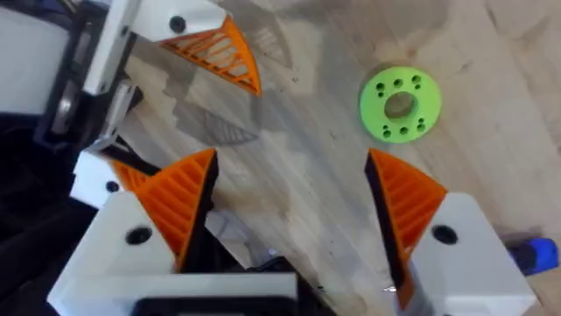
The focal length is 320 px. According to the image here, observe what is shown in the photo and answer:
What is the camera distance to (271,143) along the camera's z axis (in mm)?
426

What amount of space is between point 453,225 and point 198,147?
1.208ft

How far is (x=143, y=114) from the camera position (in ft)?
1.396

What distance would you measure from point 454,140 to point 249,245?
32.4cm

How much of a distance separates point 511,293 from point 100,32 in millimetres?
240

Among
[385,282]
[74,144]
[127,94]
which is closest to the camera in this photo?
[74,144]

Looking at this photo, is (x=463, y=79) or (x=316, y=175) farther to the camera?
(x=316, y=175)

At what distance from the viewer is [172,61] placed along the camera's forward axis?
39.5 cm

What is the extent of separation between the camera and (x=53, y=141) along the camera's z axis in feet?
0.728

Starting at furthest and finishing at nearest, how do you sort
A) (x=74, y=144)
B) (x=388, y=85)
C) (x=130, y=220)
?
(x=388, y=85) → (x=74, y=144) → (x=130, y=220)

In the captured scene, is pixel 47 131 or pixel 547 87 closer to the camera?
pixel 47 131

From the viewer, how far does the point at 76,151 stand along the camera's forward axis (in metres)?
0.239

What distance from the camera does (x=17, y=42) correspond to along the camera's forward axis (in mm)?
181

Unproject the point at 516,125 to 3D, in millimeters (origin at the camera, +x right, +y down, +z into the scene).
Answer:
(281, -33, 387)

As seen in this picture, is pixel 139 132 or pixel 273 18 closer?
pixel 273 18

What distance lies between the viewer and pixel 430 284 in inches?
3.78

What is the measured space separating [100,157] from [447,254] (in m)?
0.237

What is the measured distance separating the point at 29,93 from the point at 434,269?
0.777 ft

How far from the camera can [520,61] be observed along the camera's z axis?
0.361 m

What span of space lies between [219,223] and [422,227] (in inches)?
15.79

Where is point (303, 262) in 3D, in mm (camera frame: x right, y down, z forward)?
(30, 168, 497)

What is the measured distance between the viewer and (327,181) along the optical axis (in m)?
0.440

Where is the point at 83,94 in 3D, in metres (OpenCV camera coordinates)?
(-0.138, -0.041, 0.220)
